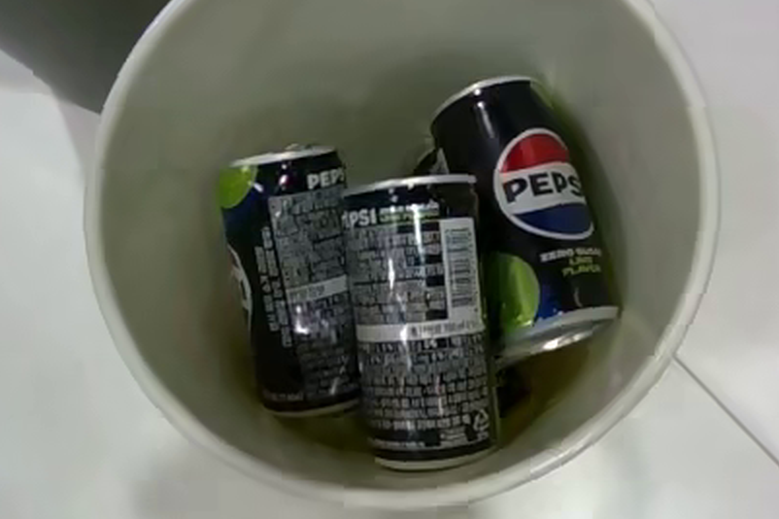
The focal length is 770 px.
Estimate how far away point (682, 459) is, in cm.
44.2
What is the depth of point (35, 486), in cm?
48.3
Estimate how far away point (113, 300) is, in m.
0.254
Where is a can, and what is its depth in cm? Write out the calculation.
Location: (422, 337)
Edge pixels: (407, 180), (434, 466)
Size in the image = √((434 - 407)² + (466 - 180)²) = 287 px
Real size ≈ 10.2 cm
Distance = focal length · real size / size in the image = 770 · 10.2 / 287 = 27.4 cm
